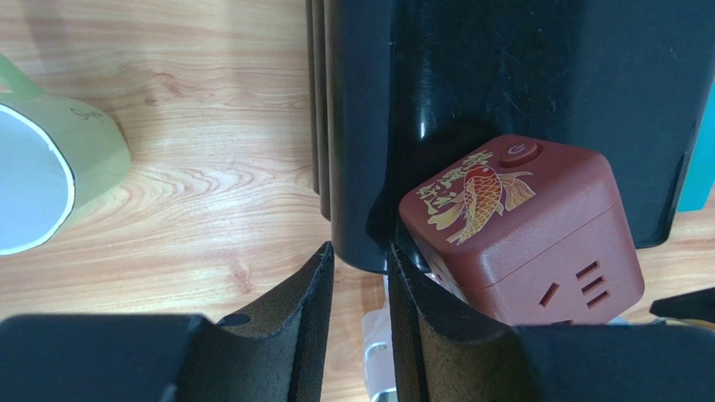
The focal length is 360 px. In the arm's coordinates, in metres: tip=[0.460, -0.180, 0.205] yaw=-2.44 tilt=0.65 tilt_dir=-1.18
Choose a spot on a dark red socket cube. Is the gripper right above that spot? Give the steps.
Dark red socket cube: pixel (515, 218)
Spot straight below the gripper: (350, 232)
Error right in the image ≈ 0.041 m
Error up in the image ≈ 0.024 m
Image right, in the arm's axes = (cos(yaw), sin(yaw)) = (cos(-2.44), sin(-2.44)) = (-0.764, -0.645)
Image up, in the arm's axes = (-sin(yaw), cos(yaw)) = (0.645, -0.764)
Move = error right × image right + error up × image up = 0.041 × (-0.764, -0.645) + 0.024 × (0.645, -0.764) = (-0.016, -0.045) m
New position = tip + move = (0.460, -0.180) + (-0.016, -0.045) = (0.444, -0.225) m
Length of the move = √((-0.016)² + (-0.045)²) = 0.048 m
Lined up (within 0.02 m)? 0.048 ≥ 0.02, so no
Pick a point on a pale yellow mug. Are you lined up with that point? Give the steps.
Pale yellow mug: pixel (63, 146)
Spot straight below the gripper: (350, 232)
Error right in the image ≈ -0.142 m
Error up in the image ≈ 0.038 m
Image right, in the arm's axes = (cos(yaw), sin(yaw)) = (cos(-2.44), sin(-2.44)) = (-0.764, -0.645)
Image up, in the arm's axes = (-sin(yaw), cos(yaw)) = (0.645, -0.764)
Move = error right × image right + error up × image up = -0.142 × (-0.764, -0.645) + 0.038 × (0.645, -0.764) = (0.133, 0.063) m
New position = tip + move = (0.460, -0.180) + (0.133, 0.063) = (0.593, -0.117) m
Length of the move = √(0.133² + 0.063²) = 0.147 m
Lined up (within 0.02 m)? 0.147 ≥ 0.02, so no
